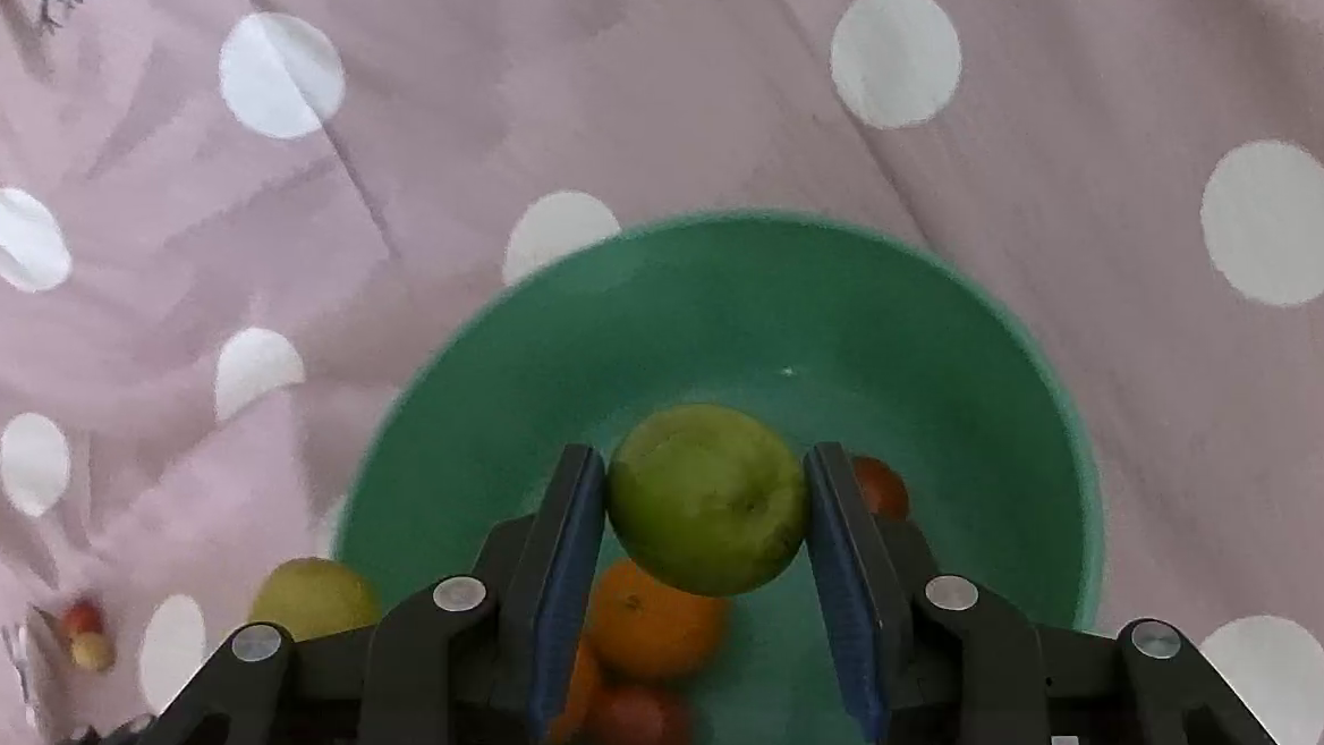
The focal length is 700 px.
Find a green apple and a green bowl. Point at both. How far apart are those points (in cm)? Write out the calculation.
Green apple: at (705, 489), depth ≈ 10.4 cm
Green bowl: at (843, 336), depth ≈ 23.1 cm
Gap in the image plane ≈ 4.8 cm
Depth gap = 23.1 − 10.4 = 12.7 cm
Total distance = √(gap in the image plane² + depth gap²) = √(4.8² + 12.7²) = 13.6 cm
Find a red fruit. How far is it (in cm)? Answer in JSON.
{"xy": [636, 725], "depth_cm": 17.2}
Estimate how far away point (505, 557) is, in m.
0.090
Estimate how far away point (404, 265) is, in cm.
36.6
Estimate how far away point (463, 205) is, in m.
0.368
